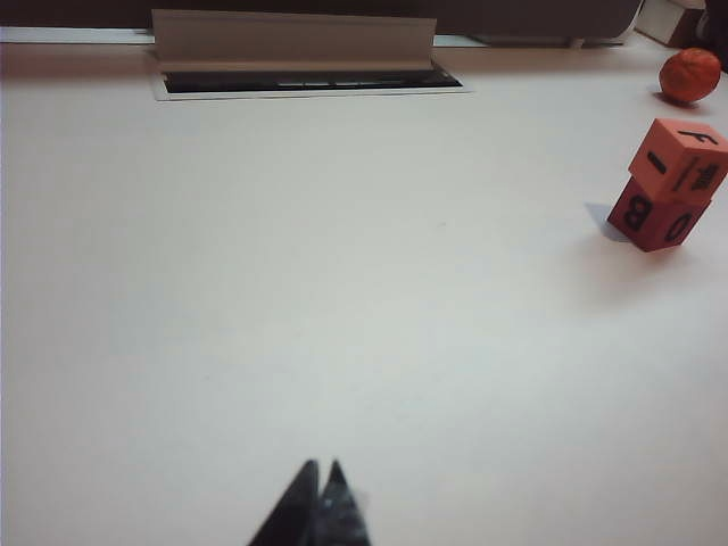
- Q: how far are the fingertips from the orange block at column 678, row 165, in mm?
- 425 mm
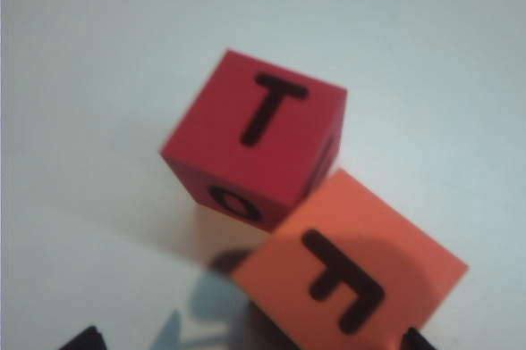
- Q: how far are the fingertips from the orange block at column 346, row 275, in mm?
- 38 mm
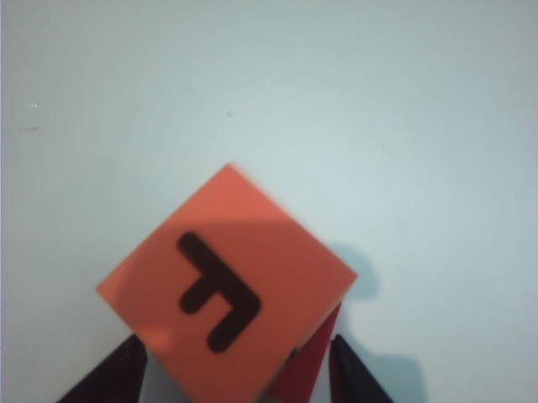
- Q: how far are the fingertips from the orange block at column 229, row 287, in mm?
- 15 mm
